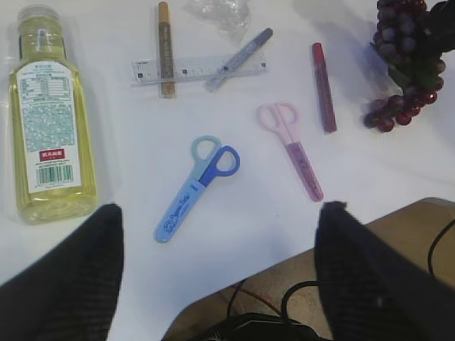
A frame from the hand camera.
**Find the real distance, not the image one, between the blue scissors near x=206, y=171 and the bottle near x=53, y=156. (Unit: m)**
My estimate is 0.151 m.

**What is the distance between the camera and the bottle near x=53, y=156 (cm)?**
Roughly 33.1 cm.

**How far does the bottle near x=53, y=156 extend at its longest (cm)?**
My estimate is 20.1 cm.

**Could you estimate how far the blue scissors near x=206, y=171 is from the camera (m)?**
Close to 0.423 m.

